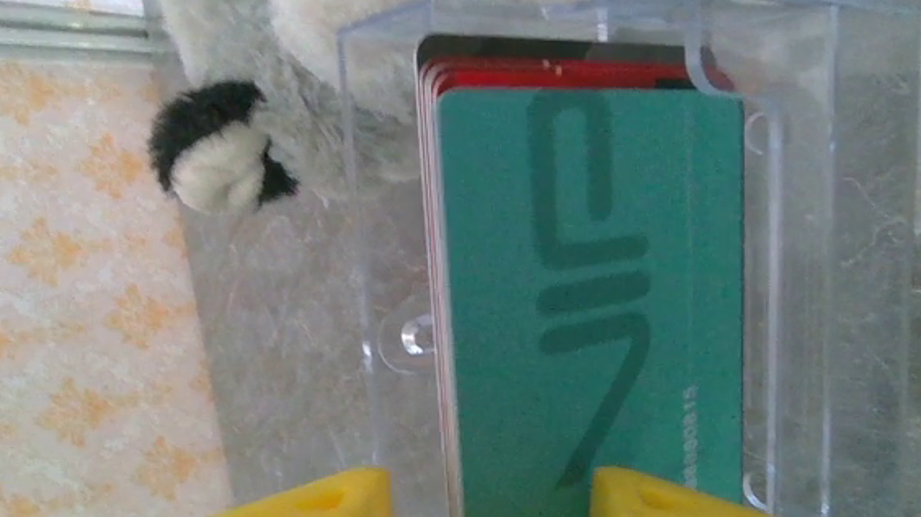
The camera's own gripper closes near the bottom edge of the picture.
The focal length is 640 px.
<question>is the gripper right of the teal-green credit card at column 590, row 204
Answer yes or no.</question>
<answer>No.</answer>
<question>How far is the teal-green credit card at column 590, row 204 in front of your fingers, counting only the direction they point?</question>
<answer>Close to 13 mm.</answer>
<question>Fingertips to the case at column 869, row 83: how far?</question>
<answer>It's 112 mm.</answer>
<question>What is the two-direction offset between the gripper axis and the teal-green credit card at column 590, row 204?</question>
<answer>The gripper should go 13 mm to the right and 41 mm up.</answer>
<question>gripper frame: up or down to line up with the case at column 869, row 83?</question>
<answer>In the gripper frame, pointing straight at the case at column 869, row 83 requires the gripper to move up.</answer>
